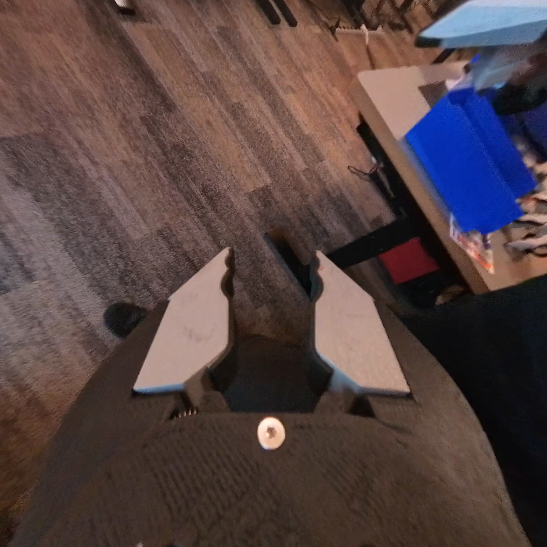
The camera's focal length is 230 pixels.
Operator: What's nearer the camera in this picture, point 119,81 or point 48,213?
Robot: point 48,213
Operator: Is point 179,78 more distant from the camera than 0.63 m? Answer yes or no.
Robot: yes
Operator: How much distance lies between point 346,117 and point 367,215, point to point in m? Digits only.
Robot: 0.832
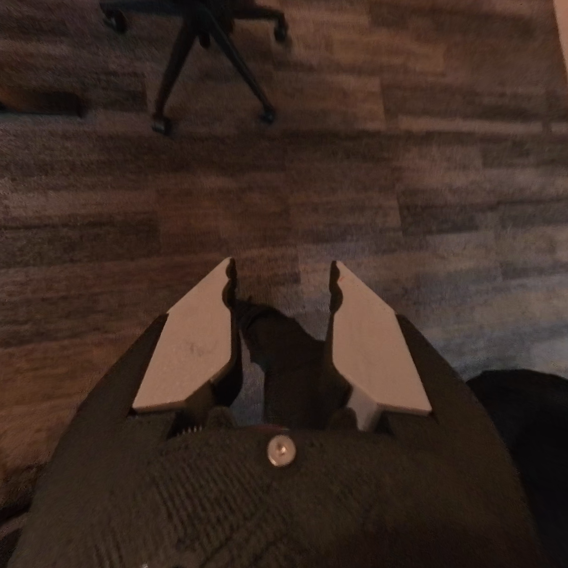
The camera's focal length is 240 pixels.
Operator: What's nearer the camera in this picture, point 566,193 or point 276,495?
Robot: point 276,495
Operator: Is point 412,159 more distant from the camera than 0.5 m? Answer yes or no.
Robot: yes
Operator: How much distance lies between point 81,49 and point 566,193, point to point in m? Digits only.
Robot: 2.311
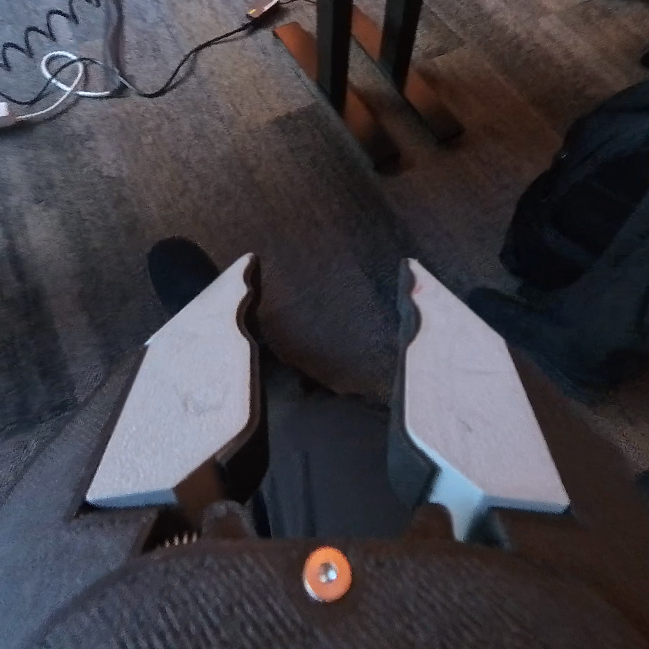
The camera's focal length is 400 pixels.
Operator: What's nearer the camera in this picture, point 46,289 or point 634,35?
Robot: point 46,289
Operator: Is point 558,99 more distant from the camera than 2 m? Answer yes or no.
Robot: no
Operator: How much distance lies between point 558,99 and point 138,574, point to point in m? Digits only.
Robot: 1.345
